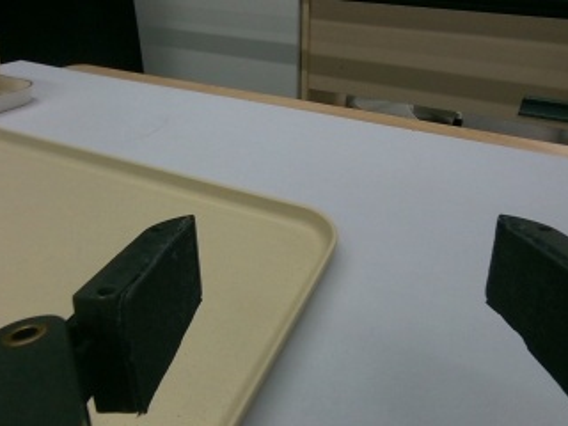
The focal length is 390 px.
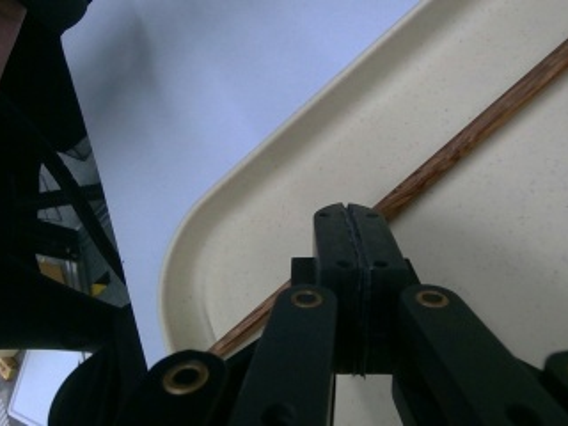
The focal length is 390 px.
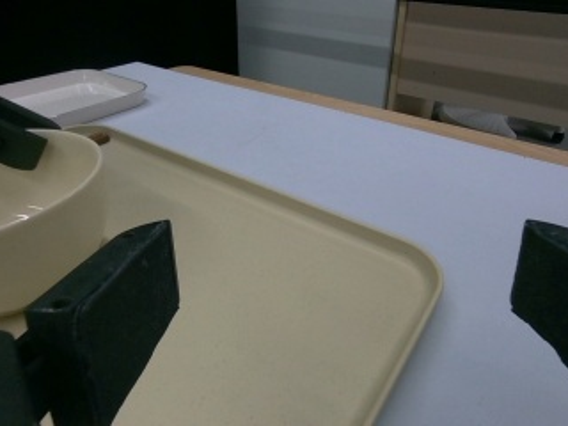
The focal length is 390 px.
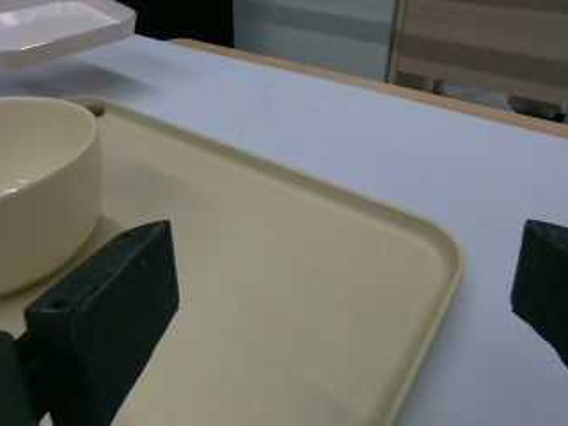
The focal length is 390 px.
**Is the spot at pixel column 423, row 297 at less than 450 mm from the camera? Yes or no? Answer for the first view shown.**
Yes

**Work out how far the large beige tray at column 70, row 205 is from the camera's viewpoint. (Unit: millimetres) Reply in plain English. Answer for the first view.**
Approximately 281 mm.

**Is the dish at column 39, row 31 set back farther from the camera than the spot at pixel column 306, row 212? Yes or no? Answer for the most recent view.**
Yes

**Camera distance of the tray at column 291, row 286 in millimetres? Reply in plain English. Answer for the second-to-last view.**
Approximately 224 mm.

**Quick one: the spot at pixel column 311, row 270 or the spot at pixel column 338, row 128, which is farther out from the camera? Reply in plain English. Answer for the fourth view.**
The farther one is the spot at pixel column 338, row 128.

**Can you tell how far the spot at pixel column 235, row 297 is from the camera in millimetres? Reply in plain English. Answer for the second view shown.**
132 mm.

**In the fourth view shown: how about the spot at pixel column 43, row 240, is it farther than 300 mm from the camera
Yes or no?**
No

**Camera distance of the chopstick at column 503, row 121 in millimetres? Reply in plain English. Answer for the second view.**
101 mm.

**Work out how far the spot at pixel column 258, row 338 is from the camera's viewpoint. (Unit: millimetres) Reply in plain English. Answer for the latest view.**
Roughly 175 mm.

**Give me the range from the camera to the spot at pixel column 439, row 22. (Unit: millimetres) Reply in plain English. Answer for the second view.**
About 118 mm.

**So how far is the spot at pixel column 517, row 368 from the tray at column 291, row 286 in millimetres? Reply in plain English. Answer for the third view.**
Roughly 121 mm.

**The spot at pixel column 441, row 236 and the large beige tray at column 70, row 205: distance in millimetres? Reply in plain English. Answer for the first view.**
approx 258 mm

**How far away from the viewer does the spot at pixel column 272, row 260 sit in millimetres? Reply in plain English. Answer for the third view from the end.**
Estimated at 129 mm.

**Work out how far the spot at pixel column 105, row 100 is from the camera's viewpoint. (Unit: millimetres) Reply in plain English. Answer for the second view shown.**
About 226 mm.

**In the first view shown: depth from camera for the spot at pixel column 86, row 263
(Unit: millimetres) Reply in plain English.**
Its depth is about 230 mm.

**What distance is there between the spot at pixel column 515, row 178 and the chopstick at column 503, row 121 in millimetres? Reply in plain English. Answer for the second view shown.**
Roughly 17 mm.

